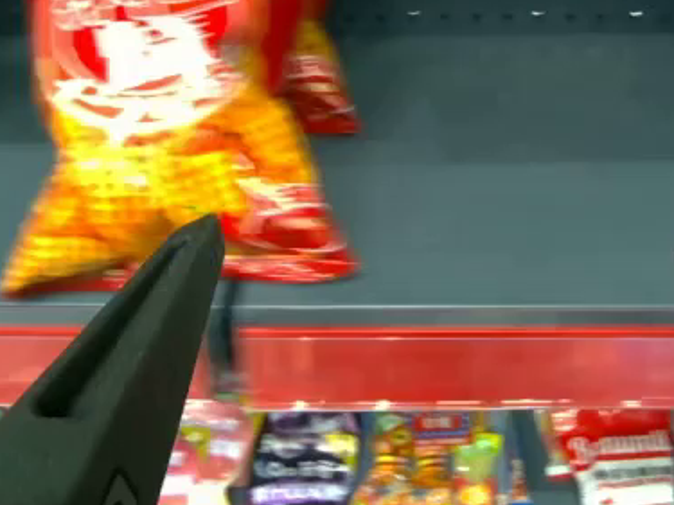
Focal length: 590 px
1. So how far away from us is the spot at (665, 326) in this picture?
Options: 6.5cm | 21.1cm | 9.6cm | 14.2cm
21.1cm
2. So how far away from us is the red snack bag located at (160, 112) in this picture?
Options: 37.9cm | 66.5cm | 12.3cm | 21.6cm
21.6cm
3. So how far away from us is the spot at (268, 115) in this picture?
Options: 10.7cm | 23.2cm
23.2cm
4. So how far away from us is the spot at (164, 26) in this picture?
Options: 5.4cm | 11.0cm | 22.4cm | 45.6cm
22.4cm
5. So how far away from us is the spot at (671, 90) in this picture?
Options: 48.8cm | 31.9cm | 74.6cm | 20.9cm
31.9cm
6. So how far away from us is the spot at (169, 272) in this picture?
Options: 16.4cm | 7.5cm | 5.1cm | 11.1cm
11.1cm
